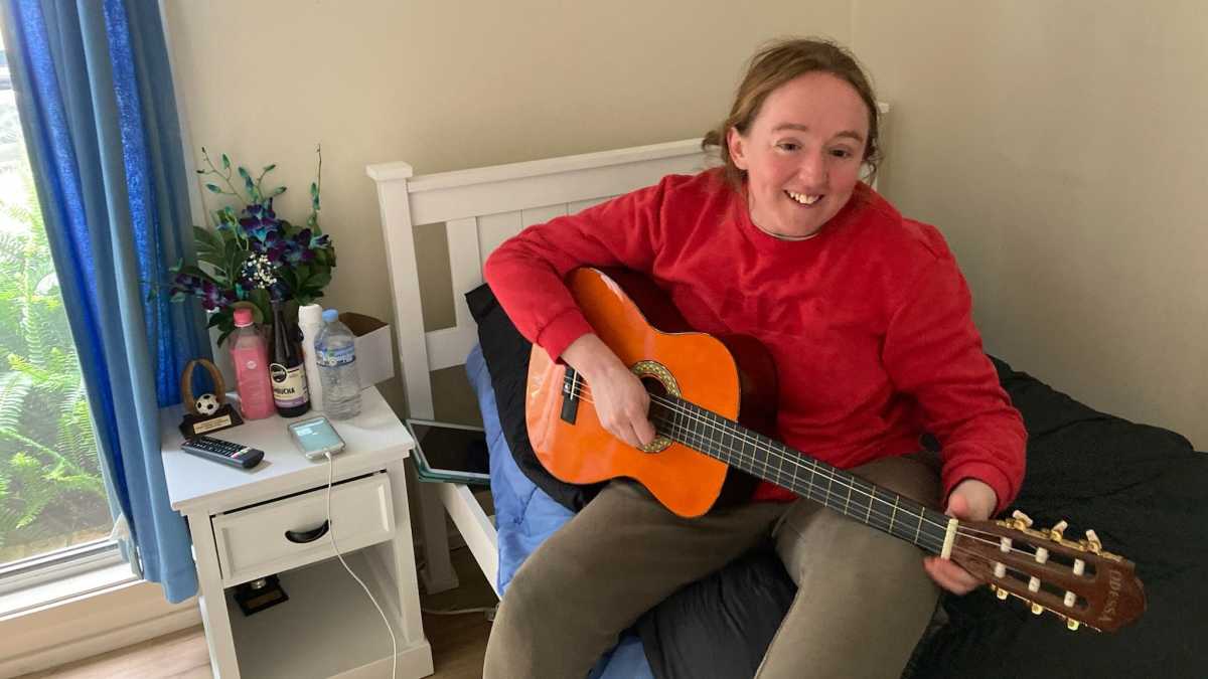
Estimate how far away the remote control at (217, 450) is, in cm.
173.0
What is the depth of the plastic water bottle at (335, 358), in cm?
185.5
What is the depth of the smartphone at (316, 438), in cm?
176.8
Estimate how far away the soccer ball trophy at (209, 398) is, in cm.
183.9
